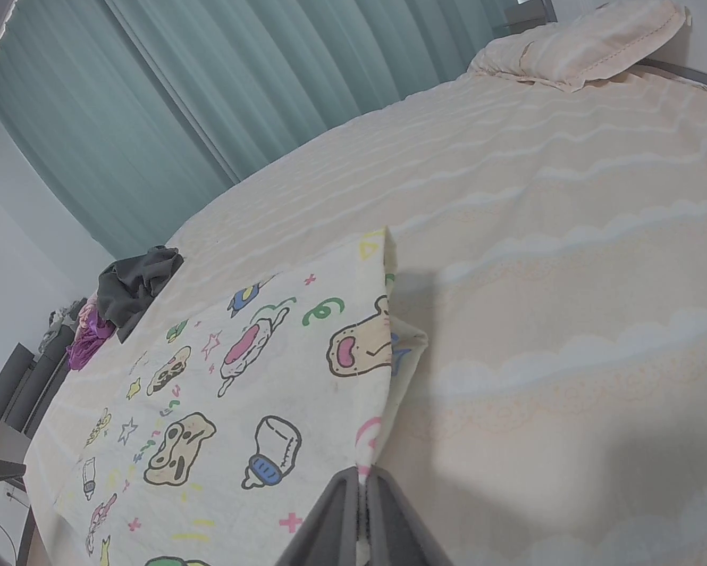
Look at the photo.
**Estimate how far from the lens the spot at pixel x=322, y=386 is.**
It's about 0.099 meters away.

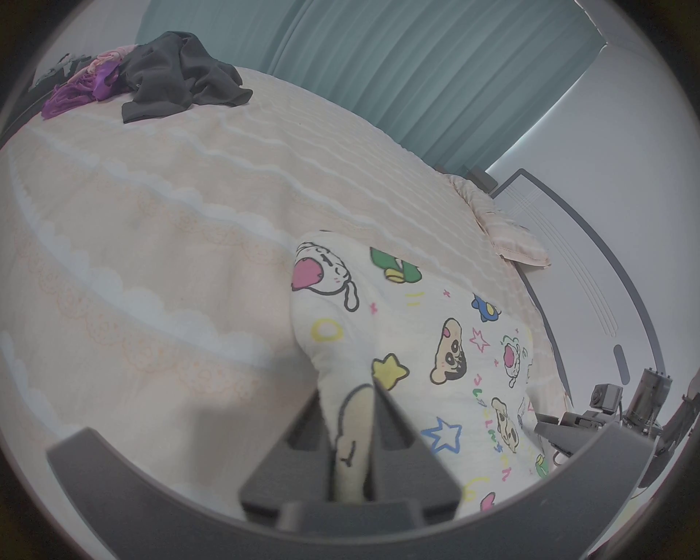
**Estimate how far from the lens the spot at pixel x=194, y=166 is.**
It's about 0.116 meters away.

